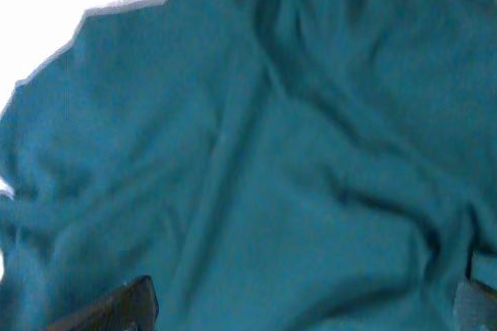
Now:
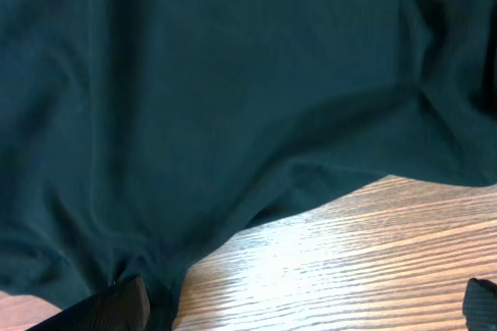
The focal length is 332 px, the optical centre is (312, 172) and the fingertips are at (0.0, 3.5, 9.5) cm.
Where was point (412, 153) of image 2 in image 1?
[416, 326]
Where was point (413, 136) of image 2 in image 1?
[416, 315]
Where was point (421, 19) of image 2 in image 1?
[425, 244]
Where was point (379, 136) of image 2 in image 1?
[392, 311]
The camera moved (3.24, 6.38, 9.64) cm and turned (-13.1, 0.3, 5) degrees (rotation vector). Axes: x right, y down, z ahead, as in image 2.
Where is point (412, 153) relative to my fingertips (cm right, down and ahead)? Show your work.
Same point in image 1: (416, 326)
Lens distortion: small
Corrected for the turn = (416, 326) rotated by (13.1, -0.3, -5) degrees = (416, 233)
Parallax in y = 233 - 153 = 80 px
Pixels from centre = 233 - 172 = 61 px
Depth = (focal length * move down - pixels from centre * move ahead) / parallax = (332 * 6.38 - 61 * 9.64) / 80 = (2118.16 - 588.04) / 80 = 1530.12 / 80 = 19.1 cm
Right of the camera = (x - centre x) * depth / focal length = (412 - 312) * 19.1 / 332 = 5.8 cm
Down from the camera = (y - centre y) * depth / focal length = (153 - 172) * 19.1 / 332 = -1.1 cm
From the fingertips = (right, down, depth) - fingertips = (5.8, -1.1, 19.1) - (0.0, 3.5, 9.5) = (5.8, -4.6, 9.6) cm
Between the fingers? no
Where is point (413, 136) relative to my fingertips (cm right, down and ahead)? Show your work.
Same point in image 1: (416, 315)
Lens distortion: small
Corrected for the turn = (416, 315) rotated by (13.1, -0.3, -5) degrees = (416, 223)
Parallax in y = 223 - 136 = 87 px
Pixels from centre = 223 - 172 = 51 px
Depth = (focal length * move down - pixels from centre * move ahead) / parallax = (332 * 6.38 - 51 * 9.64) / 87 = (2118.16 - 491.64) / 87 = 1626.52 / 87 = 18.7 cm
Right of the camera = (x - centre x) * depth / focal length = (413 - 312) * 18.7 / 332 = 5.7 cm
Down from the camera = (y - centre y) * depth / focal length = (136 - 172) * 18.7 / 332 = -2.0 cm
From the fingertips = (right, down, depth) - fingertips = (5.7, -2.0, 18.7) - (0.0, 3.5, 9.5) = (5.7, -5.5, 9.2) cm
Between the fingers? no
